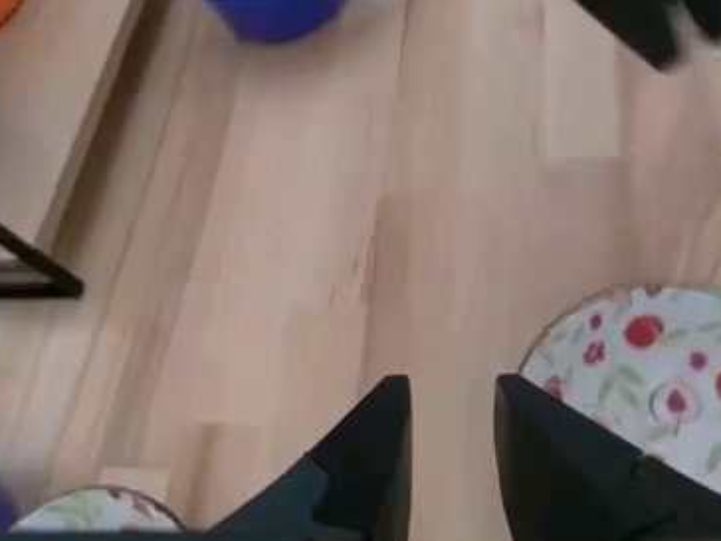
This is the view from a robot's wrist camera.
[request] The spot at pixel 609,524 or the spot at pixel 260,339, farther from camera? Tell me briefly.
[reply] The spot at pixel 260,339, I'd say.
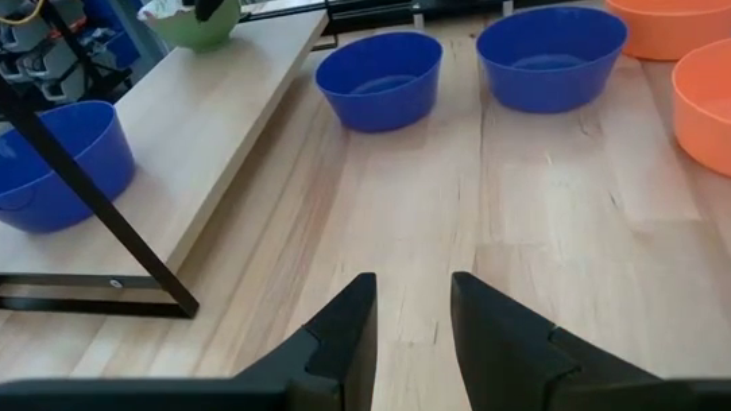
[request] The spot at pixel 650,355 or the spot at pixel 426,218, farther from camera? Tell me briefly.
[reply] The spot at pixel 426,218, I'd say.
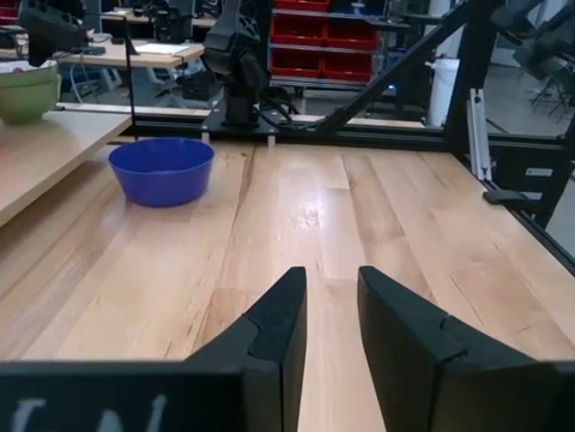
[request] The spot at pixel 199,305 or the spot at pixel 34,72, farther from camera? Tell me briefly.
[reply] The spot at pixel 34,72, I'd say.
